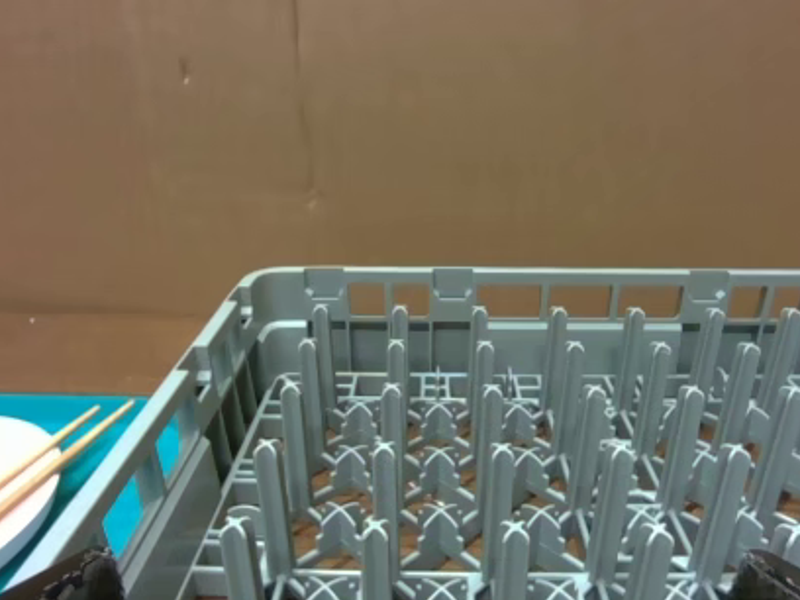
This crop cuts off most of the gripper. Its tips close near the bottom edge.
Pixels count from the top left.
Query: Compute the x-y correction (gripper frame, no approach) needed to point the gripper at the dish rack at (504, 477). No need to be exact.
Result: Move the gripper 36 mm right and 102 mm down.
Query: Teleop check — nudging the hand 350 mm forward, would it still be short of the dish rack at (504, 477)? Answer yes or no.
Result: no
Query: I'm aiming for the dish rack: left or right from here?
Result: Pretty sure it's right.
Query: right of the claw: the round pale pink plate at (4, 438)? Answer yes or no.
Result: no
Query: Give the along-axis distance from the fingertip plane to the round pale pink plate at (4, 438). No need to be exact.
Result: Something like 264 mm.
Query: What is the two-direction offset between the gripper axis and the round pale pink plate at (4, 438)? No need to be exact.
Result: Shift 265 mm left and 144 mm down.
